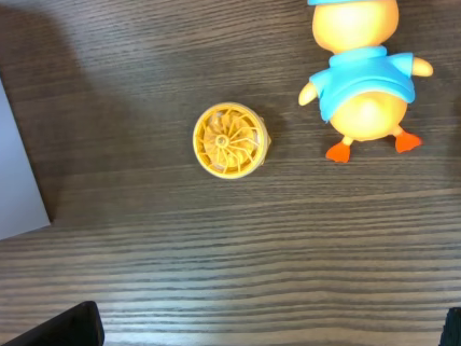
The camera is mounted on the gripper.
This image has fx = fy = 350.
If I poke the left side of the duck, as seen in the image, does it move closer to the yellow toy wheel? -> No
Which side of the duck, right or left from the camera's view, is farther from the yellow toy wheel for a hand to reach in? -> Right
